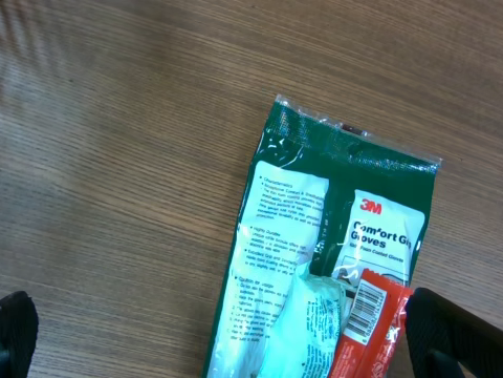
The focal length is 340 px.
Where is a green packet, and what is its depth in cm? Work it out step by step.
Pixel: (336, 205)
Edge pixels: (234, 234), (411, 276)
Size in pixels = √((411 − 234)² + (276 − 234)²) = 182 px
Actual size ≈ 12.7 cm
Distance from the camera = focal length × actual size / size in pixels = 340 × 12.7 / 182 = 23.7 cm
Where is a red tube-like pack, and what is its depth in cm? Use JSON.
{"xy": [376, 323], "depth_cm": 18.6}
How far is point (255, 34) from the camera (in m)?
0.251
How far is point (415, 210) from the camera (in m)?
0.242
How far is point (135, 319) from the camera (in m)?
0.217
